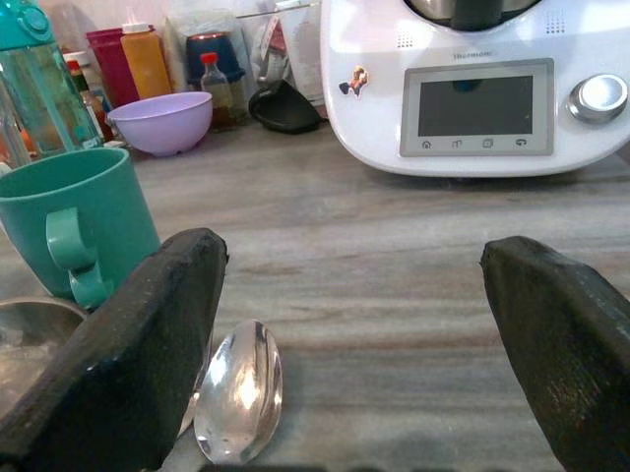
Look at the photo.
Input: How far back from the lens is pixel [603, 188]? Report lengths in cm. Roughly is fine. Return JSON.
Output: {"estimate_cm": 33}
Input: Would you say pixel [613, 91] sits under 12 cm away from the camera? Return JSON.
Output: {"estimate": false}
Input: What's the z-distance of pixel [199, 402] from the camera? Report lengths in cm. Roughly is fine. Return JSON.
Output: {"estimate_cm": 18}
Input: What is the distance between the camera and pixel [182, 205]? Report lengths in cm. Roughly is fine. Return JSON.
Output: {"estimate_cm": 40}
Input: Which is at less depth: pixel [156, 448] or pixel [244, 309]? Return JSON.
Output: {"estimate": "pixel [156, 448]"}
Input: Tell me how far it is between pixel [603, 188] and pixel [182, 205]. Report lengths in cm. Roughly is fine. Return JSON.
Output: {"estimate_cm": 38}
